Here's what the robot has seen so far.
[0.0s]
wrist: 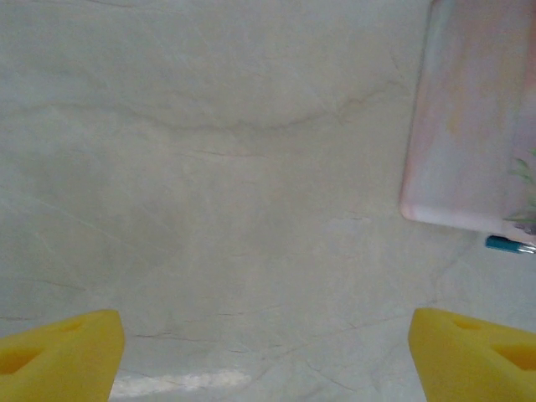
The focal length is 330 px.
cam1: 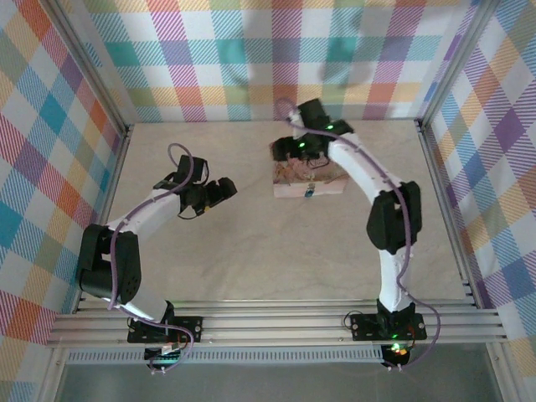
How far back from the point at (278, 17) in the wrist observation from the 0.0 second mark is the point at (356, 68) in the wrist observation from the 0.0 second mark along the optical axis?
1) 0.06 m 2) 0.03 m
2)
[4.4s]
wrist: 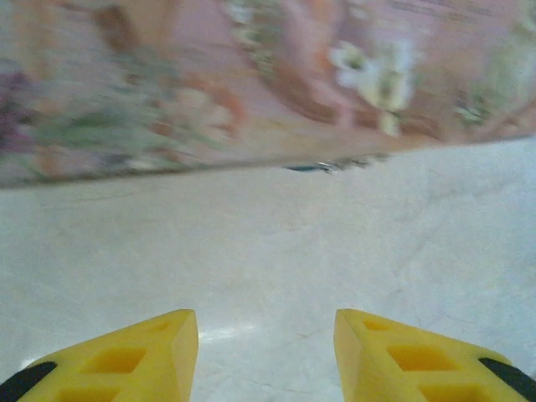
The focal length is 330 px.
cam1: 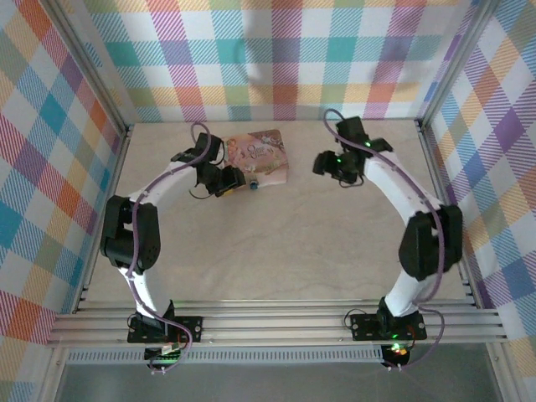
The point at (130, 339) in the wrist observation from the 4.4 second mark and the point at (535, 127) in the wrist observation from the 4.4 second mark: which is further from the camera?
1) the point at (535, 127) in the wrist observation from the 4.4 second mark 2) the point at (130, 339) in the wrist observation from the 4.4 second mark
1)
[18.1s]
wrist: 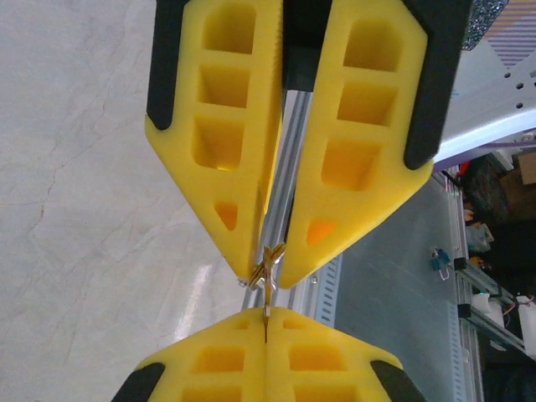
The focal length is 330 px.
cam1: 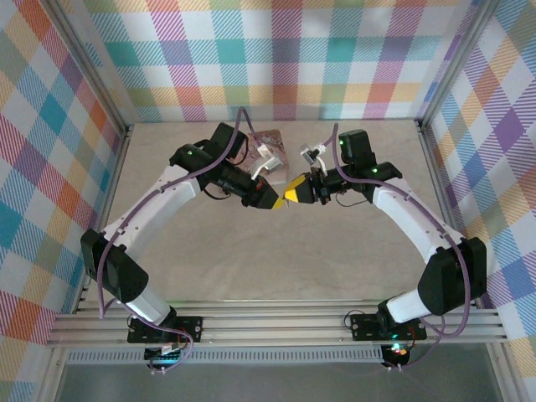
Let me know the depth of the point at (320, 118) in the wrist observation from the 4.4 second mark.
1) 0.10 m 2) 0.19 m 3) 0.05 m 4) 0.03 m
1)
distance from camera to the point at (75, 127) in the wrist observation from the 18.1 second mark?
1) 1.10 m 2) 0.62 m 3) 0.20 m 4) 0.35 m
4)
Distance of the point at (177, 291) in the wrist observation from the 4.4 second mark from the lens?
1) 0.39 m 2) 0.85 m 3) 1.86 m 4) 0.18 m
4)
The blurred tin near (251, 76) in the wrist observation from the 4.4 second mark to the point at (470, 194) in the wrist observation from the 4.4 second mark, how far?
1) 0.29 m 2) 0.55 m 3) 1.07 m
1)
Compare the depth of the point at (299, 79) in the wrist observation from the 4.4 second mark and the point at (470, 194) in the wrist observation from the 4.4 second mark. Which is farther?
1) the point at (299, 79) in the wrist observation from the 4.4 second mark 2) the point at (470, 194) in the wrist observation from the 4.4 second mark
2)
